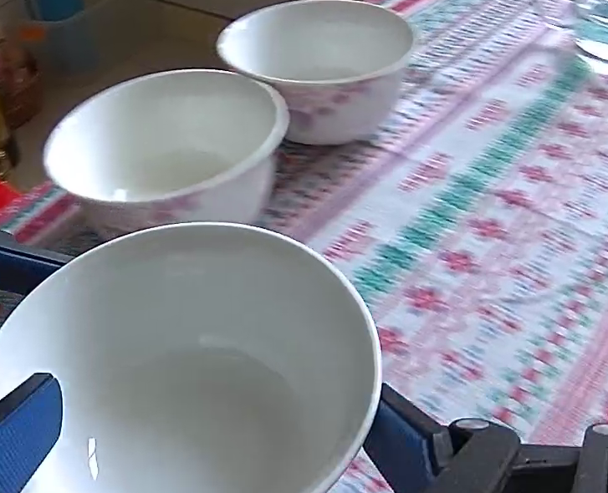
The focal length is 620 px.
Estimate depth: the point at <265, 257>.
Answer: about 16.6 centimetres
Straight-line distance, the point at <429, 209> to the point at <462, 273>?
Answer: about 4.4 centimetres
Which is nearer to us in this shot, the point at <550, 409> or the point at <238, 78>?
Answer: the point at <550, 409>
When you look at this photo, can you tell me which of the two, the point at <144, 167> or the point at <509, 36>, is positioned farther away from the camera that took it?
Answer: the point at <509, 36>
